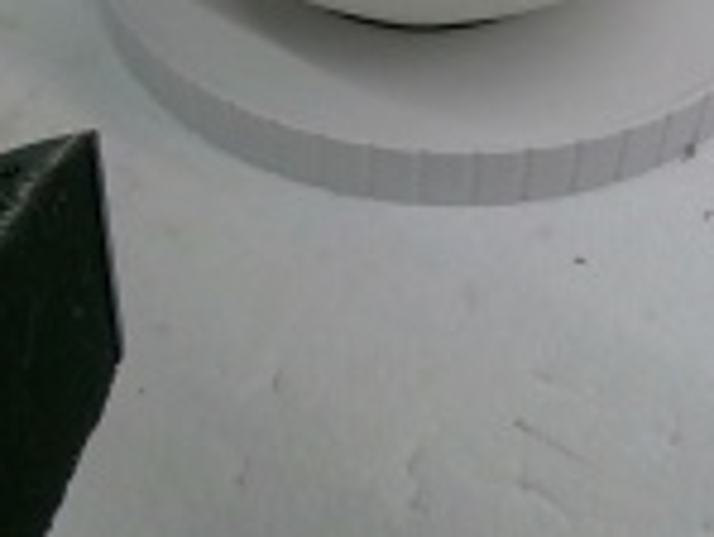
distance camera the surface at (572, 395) 181 mm.
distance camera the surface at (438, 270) 198 mm.
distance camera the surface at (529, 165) 202 mm.
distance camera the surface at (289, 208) 208 mm.
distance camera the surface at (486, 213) 206 mm.
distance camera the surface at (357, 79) 212 mm.
